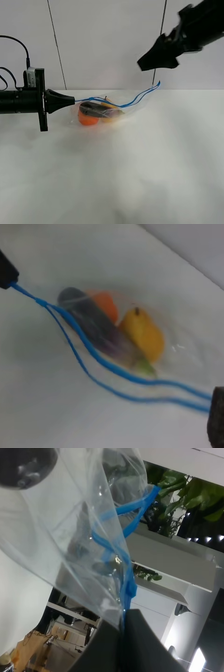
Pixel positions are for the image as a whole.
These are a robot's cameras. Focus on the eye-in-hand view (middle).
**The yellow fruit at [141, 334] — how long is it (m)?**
0.084

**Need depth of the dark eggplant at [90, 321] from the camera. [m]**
0.449

